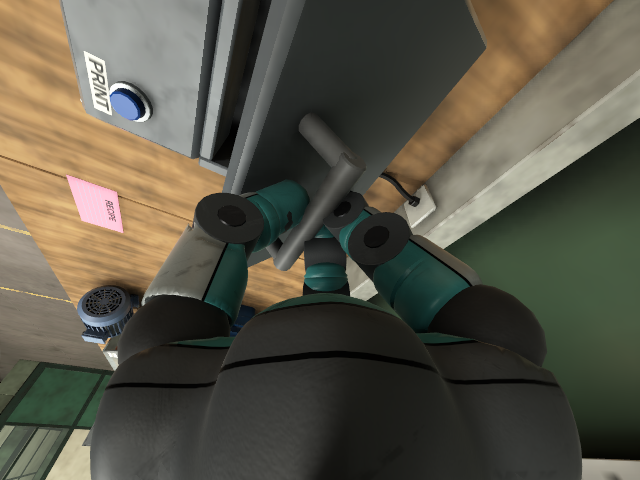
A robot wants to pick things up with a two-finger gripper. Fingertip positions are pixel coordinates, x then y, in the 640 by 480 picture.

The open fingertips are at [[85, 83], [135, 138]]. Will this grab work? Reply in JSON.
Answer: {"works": false, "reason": "misses"}

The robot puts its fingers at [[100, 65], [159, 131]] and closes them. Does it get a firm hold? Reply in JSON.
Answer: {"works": true}

